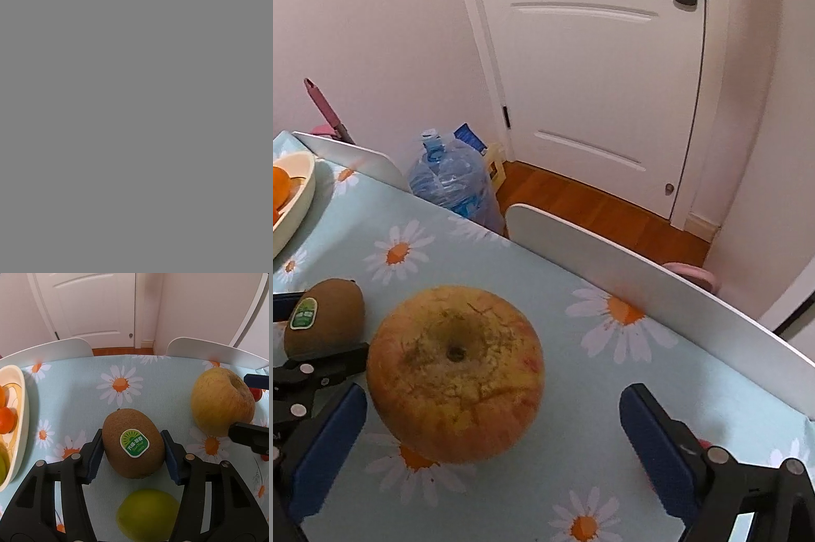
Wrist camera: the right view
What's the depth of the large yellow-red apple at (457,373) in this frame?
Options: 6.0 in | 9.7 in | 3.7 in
3.7 in
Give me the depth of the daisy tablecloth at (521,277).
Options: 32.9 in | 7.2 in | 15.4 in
7.2 in
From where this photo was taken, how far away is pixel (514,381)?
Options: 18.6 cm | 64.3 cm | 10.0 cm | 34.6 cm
10.0 cm
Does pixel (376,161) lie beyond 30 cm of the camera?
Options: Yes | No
No
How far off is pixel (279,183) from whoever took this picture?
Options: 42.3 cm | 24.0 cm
24.0 cm
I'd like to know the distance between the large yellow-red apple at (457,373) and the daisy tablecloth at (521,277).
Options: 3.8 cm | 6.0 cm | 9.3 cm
9.3 cm
